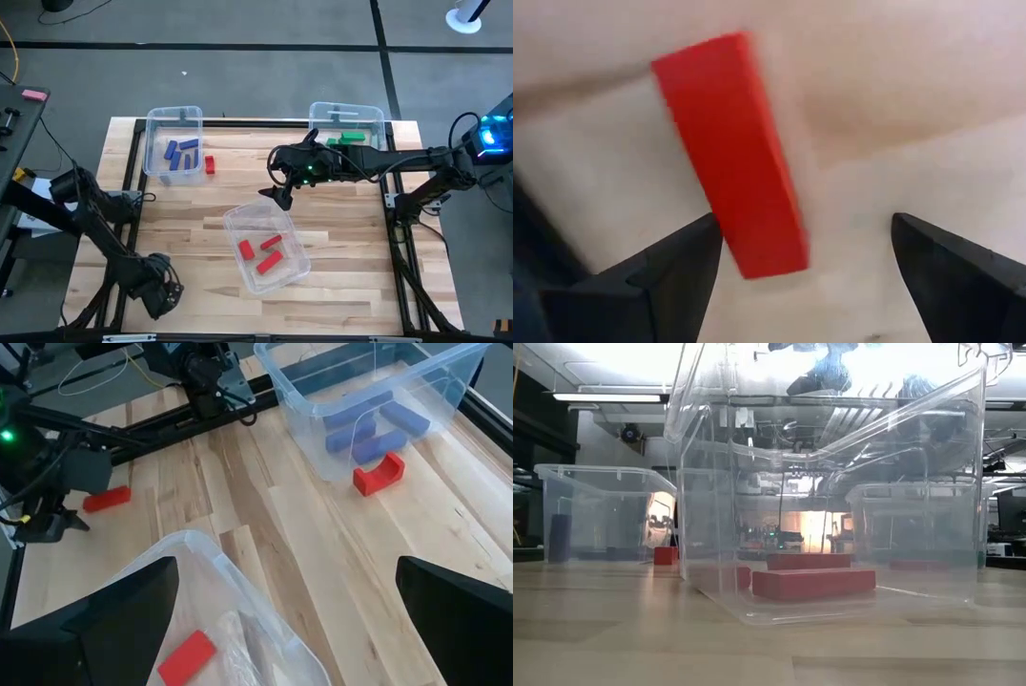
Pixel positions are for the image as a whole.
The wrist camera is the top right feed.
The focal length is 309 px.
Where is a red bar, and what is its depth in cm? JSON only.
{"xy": [733, 151], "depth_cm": 9.1}
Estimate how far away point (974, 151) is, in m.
0.105
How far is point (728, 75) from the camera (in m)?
0.083
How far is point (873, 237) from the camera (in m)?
0.126
